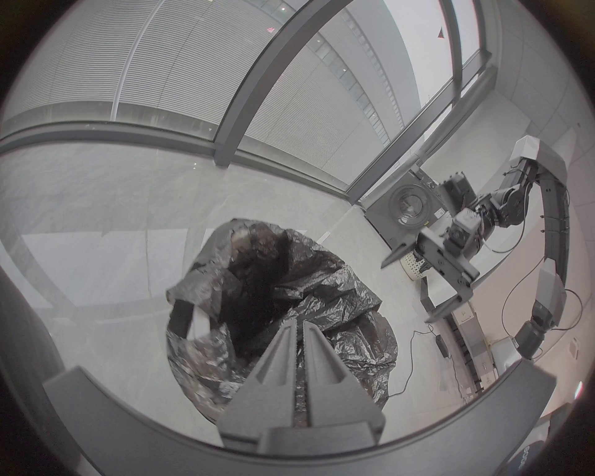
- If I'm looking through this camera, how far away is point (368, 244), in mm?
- roughly 1220 mm
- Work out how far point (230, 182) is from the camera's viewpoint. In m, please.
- roughly 0.648 m
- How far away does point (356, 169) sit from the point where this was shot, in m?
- roughly 1.516 m
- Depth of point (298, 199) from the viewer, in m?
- roughly 0.959 m
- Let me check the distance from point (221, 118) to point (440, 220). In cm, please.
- roughly 202.3 cm
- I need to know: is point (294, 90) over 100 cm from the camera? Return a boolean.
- false
